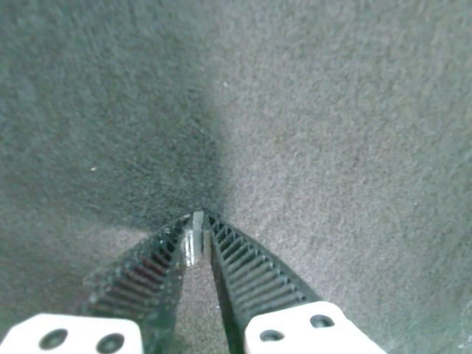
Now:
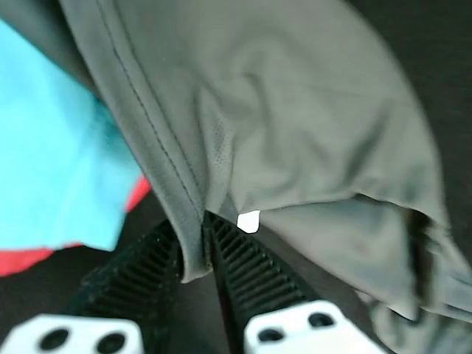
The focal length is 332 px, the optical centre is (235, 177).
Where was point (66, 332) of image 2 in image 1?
on the gripper
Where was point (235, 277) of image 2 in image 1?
on the gripper
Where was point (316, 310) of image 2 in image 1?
on the gripper
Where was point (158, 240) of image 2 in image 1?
on the gripper
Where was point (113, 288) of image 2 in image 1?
on the gripper
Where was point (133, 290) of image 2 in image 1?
on the gripper
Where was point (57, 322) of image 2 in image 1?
on the gripper
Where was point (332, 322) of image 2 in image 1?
on the gripper
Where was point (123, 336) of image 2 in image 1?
on the gripper
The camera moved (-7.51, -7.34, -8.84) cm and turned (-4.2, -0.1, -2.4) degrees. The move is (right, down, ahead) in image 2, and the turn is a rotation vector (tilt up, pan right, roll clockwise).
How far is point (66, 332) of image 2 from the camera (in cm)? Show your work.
Same point in image 1: it moves with the camera, so can't triangulate
Depth by eye ≈ 6.9 cm
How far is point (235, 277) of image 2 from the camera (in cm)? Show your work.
Same point in image 1: it moves with the camera, so can't triangulate
Depth by eye ≈ 9.1 cm
